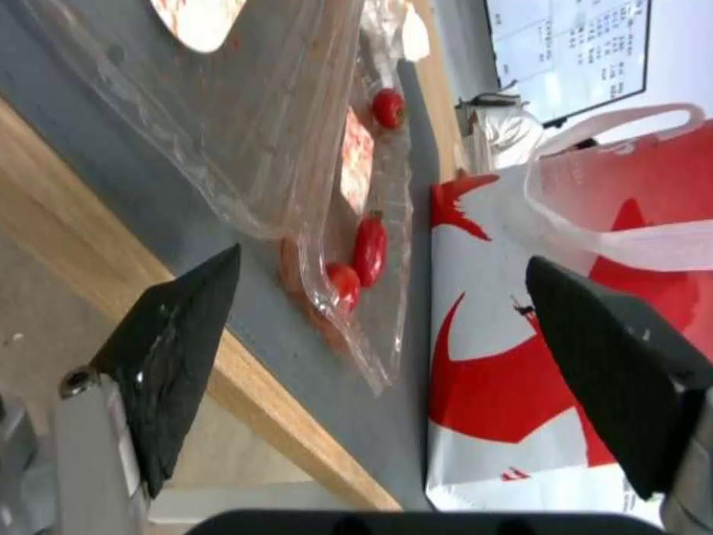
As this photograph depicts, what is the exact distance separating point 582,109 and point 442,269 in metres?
3.162

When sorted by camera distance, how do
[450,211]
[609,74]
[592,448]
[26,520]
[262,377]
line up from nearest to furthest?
1. [26,520]
2. [262,377]
3. [592,448]
4. [450,211]
5. [609,74]

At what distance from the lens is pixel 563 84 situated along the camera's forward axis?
2836mm

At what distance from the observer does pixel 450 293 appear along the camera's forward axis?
379 mm

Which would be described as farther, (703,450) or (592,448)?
(592,448)

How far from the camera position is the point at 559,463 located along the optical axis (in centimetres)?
27.5

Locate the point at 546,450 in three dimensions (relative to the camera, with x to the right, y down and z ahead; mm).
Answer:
(143, 103, 280)

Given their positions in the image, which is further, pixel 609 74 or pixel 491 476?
pixel 609 74

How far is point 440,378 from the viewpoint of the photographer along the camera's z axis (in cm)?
34.9

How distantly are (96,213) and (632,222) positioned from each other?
33.2 cm

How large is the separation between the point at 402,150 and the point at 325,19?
0.274 feet

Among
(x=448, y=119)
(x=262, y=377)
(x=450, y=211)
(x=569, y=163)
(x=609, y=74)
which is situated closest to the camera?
(x=262, y=377)

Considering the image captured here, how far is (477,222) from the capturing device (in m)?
0.394

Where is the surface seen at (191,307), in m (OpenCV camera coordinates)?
(-0.041, 0.007, 0.092)

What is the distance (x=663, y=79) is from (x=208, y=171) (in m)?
3.462

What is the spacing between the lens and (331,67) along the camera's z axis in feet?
0.734

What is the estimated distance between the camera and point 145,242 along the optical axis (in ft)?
0.370

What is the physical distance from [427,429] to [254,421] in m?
0.224

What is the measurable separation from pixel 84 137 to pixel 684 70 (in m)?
3.522

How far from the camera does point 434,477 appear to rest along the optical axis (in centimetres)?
32.2

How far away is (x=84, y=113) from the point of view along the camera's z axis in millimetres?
101

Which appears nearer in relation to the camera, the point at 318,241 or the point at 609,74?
the point at 318,241

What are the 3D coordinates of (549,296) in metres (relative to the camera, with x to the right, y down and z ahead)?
(0.058, 0.007, 0.113)
